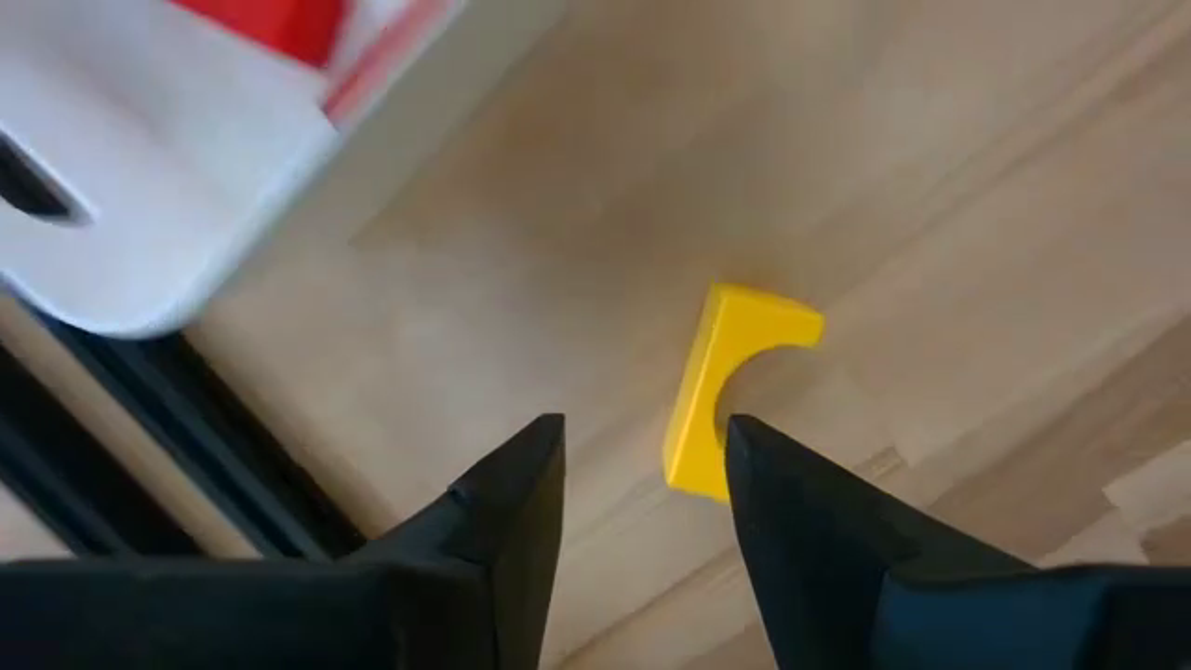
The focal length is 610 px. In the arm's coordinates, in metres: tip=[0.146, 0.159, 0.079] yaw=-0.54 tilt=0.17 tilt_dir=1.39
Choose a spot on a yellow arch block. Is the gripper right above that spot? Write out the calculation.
Yellow arch block: pixel (754, 322)
Where the gripper would land: (647, 343)
Gap right in the image ≈ 0.029 m
Gap up in the image ≈ 0.012 m
Image right, in the arm's axes = (cos(yaw), sin(yaw)) = (cos(-0.54), sin(-0.54)) = (0.858, -0.514)
Image up, in the arm's axes = (-sin(yaw), cos(yaw)) = (0.514, 0.858)
Move = gap right × image right + gap up × image up = 0.029 × (0.858, -0.514) + 0.012 × (0.514, 0.858) = (0.031, -0.005) m
Goal = tip + move = (0.146, 0.159) + (0.031, -0.005) = (0.177, 0.154) m
Length of the move = √(0.031² + (-0.005)²) = 0.031 m
Lined up (within 0.02 m)? 0.031 ≥ 0.02, so no
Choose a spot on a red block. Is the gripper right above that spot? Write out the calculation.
Red block: pixel (291, 26)
Where the gripper would land: (647, 343)
Gap right in the image ≈ -0.105 m
Gap up in the image ≈ 0.098 m
Image right, in the arm's axes = (cos(yaw), sin(yaw)) = (cos(-0.54), sin(-0.54)) = (0.858, -0.514)
Image up, in the arm's axes = (-sin(yaw), cos(yaw)) = (0.514, 0.858)
Move = gap right × image right + gap up × image up = -0.105 × (0.858, -0.514) + 0.098 × (0.514, 0.858) = (-0.040, 0.138) m
Goal = tip + move = (0.146, 0.159) + (-0.040, 0.138) = (0.106, 0.297) m
Length of the move = √((-0.040)² + 0.138²) = 0.144 m
Lined up (within 0.02 m)? 0.144 ≥ 0.02, so no
